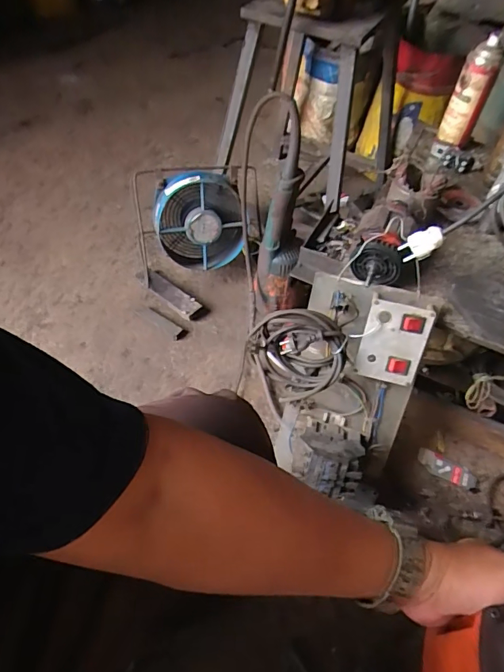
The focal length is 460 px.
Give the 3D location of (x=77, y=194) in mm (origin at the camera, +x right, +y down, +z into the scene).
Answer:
(-491, -397, 1284)

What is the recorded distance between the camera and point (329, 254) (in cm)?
80.3

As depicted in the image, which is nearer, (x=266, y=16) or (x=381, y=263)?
(x=381, y=263)

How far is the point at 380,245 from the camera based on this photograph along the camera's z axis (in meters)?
0.665

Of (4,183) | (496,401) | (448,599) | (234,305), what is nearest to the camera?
(448,599)

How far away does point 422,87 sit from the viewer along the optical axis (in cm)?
114.1

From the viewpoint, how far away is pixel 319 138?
1358 millimetres

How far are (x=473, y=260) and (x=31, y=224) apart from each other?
1.036 metres

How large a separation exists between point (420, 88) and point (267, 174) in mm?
445

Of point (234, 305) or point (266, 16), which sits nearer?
point (266, 16)

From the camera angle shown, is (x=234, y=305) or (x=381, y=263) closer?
(x=381, y=263)

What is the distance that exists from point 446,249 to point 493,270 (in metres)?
0.081

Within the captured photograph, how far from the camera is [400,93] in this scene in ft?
3.762

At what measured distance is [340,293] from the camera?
2.223 feet

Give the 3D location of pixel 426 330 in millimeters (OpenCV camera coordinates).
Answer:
(248, -8, 649)

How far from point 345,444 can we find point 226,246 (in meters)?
0.559

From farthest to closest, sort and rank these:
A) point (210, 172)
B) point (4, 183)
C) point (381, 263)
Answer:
point (4, 183) → point (210, 172) → point (381, 263)

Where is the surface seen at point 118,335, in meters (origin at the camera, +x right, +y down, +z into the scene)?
(-0.289, -0.002, 0.991)

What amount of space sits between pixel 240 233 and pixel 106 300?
343 millimetres

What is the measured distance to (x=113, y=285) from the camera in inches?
42.14

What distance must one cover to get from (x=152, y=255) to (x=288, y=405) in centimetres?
57.8

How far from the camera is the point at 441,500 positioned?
82.6cm

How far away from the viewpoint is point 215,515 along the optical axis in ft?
0.904
